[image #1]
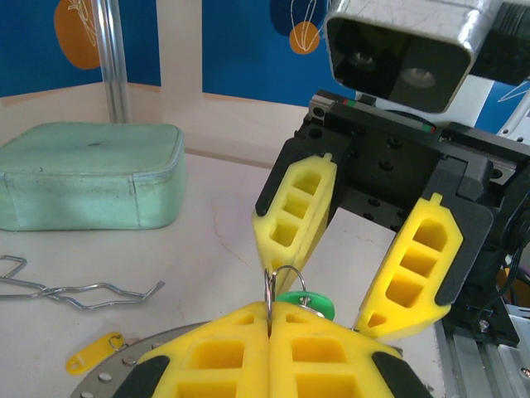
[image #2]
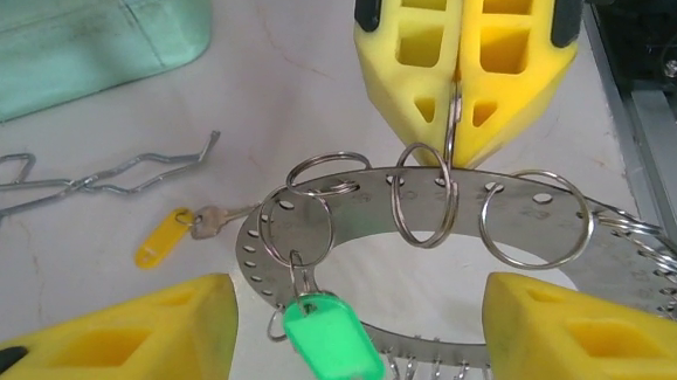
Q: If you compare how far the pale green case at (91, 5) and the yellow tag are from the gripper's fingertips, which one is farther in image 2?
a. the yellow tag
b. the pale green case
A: b.
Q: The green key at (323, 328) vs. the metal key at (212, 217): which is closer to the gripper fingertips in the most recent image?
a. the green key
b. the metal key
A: a.
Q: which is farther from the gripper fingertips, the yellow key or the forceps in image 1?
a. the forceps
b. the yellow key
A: a.
